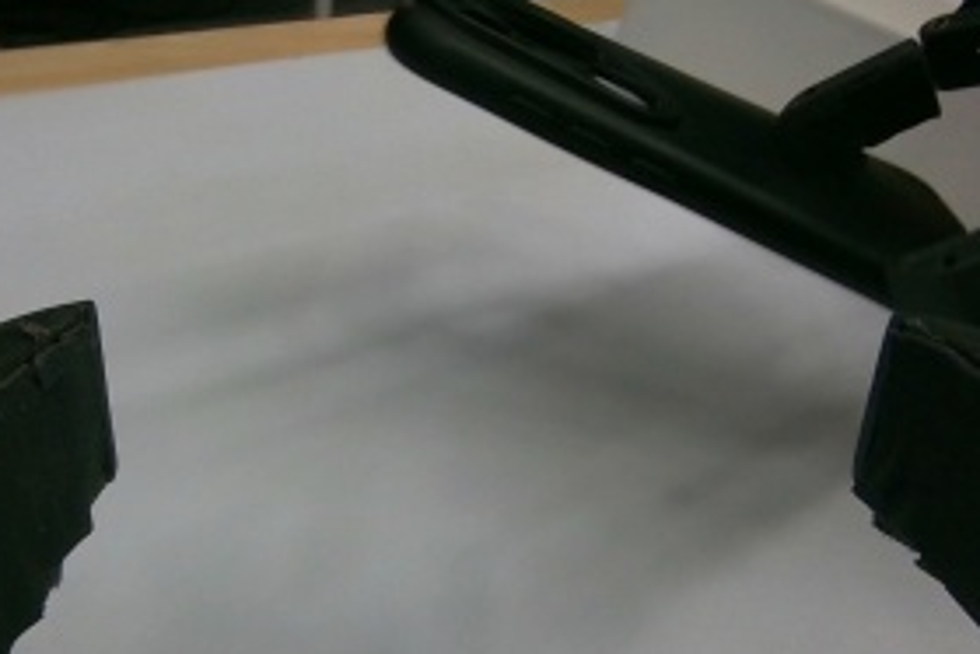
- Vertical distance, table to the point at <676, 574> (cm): 0.0
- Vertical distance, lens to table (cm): 18.9
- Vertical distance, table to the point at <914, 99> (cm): 11.3
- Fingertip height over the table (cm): 11.6
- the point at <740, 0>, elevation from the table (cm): 8.0
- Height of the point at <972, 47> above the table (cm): 13.0
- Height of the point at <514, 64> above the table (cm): 12.4
